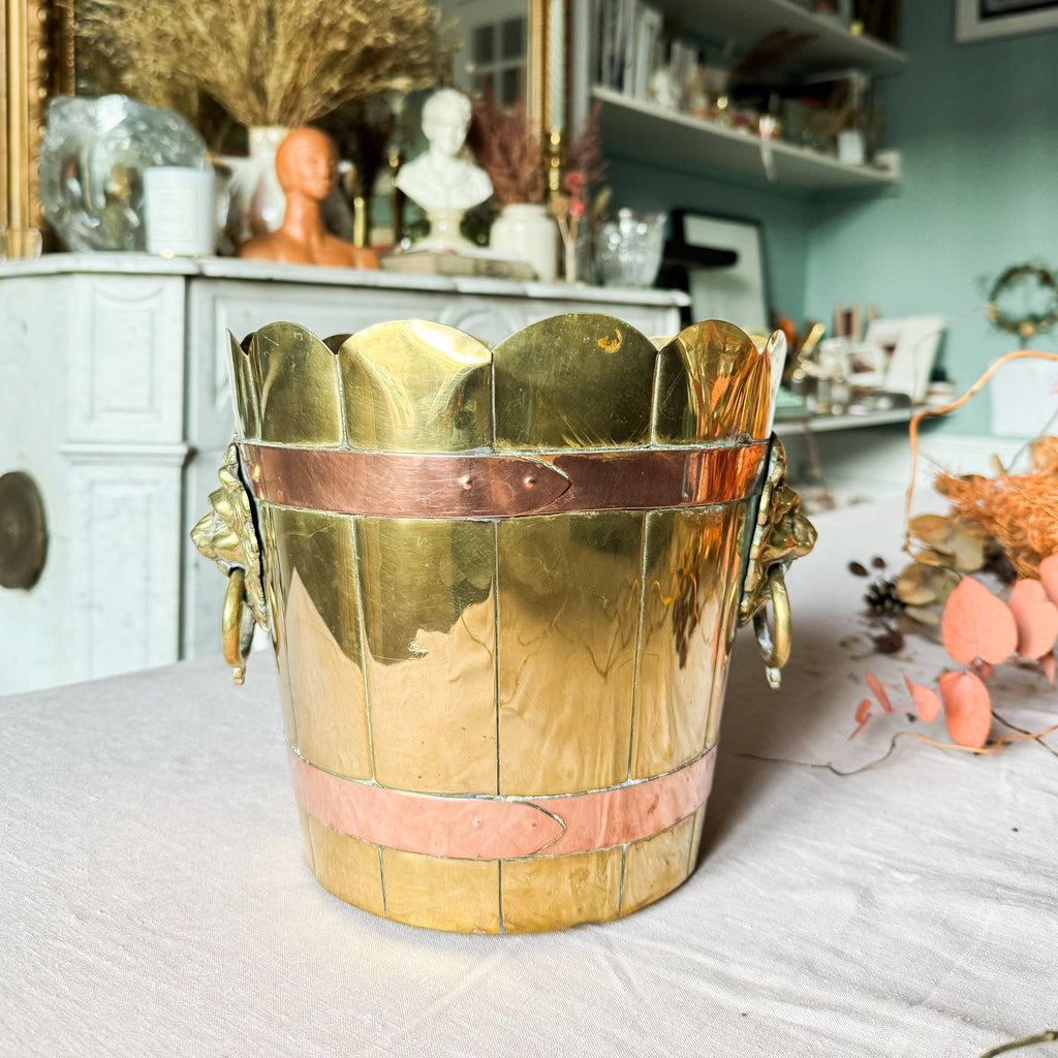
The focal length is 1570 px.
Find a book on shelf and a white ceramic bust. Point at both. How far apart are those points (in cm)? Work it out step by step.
Book on shelf: pixel (455, 265), depth ≈ 220.6 cm
White ceramic bust: pixel (444, 170), depth ≈ 232.2 cm
Offset in the image plane ≈ 16.0 cm
Depth offset = 232.2 − 220.6 = 11.6 cm
Straight-line distance = √(offset in the image plane² + depth offset²) = √(16.0² + 11.6²) = 19.8 cm
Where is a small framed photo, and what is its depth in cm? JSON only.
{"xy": [730, 274], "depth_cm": 331.0}
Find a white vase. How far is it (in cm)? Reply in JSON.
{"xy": [256, 186], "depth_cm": 214.9}
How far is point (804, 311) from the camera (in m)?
3.769
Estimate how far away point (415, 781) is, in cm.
103.7
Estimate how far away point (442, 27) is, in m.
2.390
